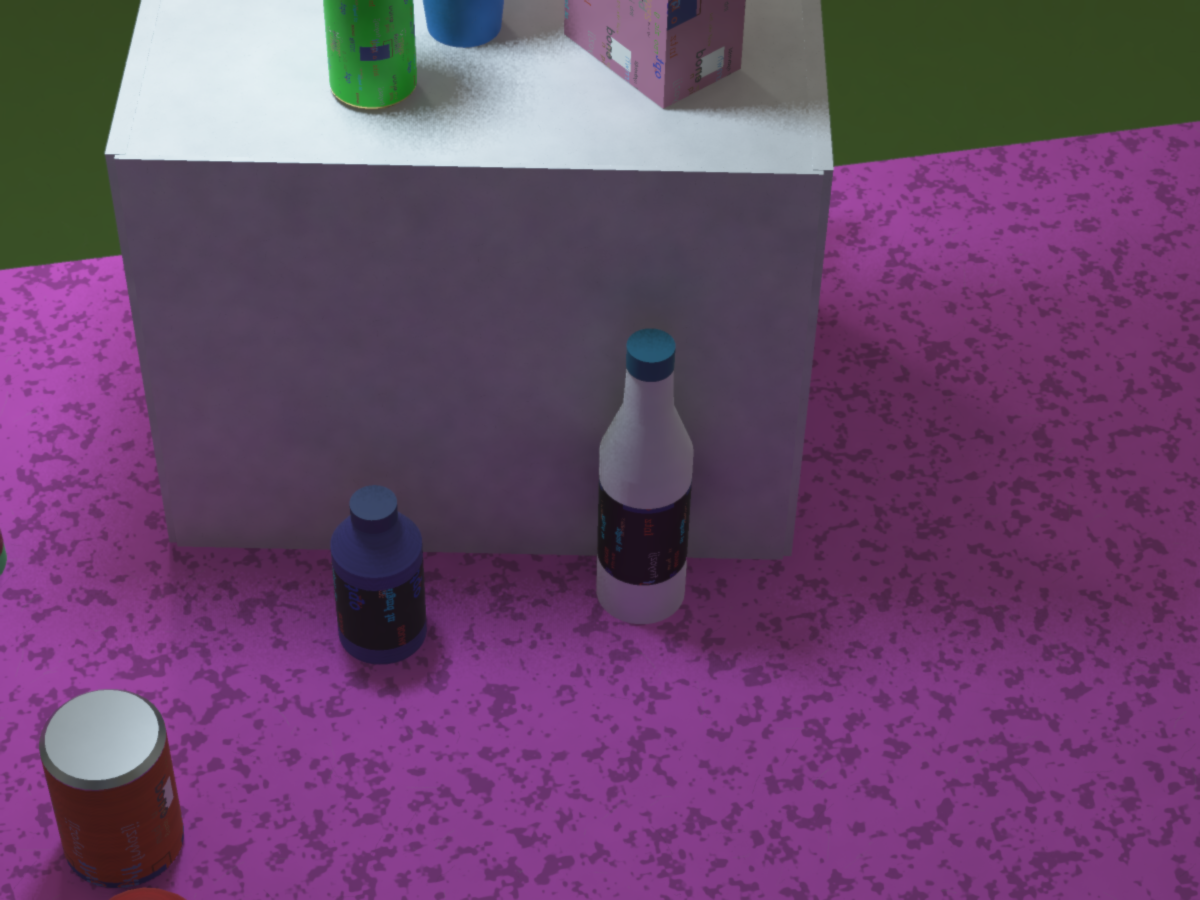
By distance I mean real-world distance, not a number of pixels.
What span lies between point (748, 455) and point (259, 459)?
323 mm

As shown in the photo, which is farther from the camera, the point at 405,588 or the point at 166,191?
the point at 405,588

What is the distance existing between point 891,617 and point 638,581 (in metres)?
0.18

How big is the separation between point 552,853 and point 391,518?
0.23m

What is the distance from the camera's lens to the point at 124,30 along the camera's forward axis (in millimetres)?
3454

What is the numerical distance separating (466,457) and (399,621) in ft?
0.39

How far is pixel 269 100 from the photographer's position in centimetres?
149.4

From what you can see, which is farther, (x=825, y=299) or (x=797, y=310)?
(x=825, y=299)

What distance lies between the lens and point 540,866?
1.53 metres

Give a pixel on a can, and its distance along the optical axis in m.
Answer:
(112, 787), 1.434 m

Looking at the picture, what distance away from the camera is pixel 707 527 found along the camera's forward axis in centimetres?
168.1

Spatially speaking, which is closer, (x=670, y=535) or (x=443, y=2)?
(x=443, y=2)

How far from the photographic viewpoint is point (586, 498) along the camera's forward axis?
1662 millimetres

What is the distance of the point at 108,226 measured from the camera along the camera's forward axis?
124.80 inches

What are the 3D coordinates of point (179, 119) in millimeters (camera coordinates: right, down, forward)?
(-251, -197, 1480)

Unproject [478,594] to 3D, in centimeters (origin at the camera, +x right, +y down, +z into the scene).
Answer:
(-8.2, 9.8, 167.8)

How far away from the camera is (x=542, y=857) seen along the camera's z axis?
1532 mm

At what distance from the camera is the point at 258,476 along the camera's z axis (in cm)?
165.1
